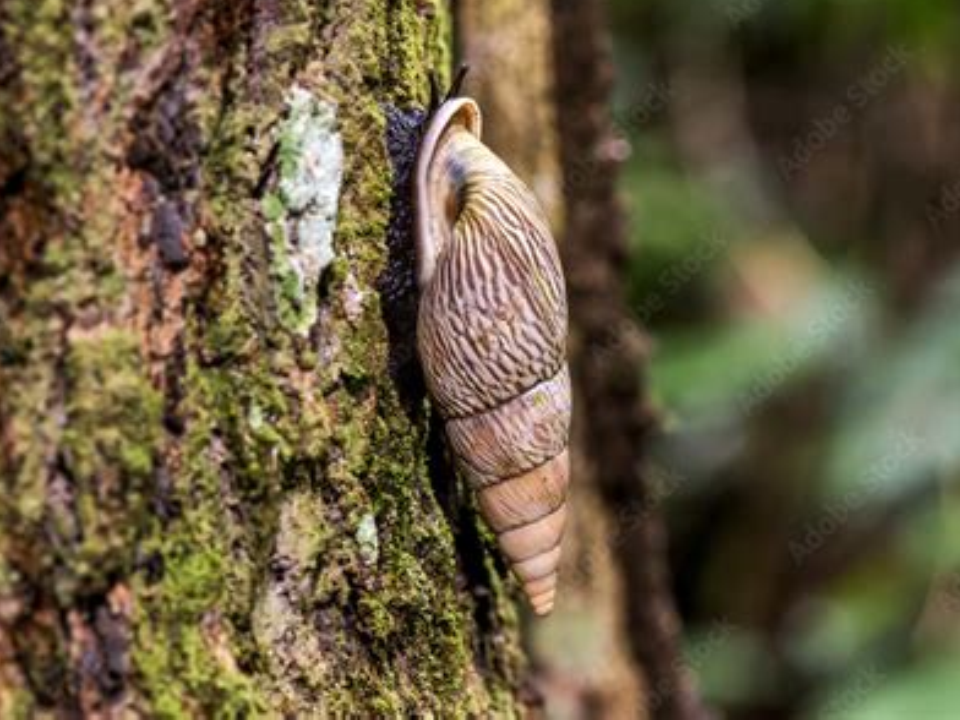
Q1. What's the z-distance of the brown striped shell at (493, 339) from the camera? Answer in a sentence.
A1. From the look of it, the brown striped shell at (493, 339) is 328 millimetres from the camera.

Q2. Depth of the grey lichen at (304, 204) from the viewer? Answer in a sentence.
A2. The camera's distance to the grey lichen at (304, 204) comes out to 323 millimetres.

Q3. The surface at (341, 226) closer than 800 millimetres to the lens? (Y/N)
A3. Y

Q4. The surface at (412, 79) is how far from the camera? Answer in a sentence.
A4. In camera coordinates, the surface at (412, 79) has a depth of 347 millimetres.

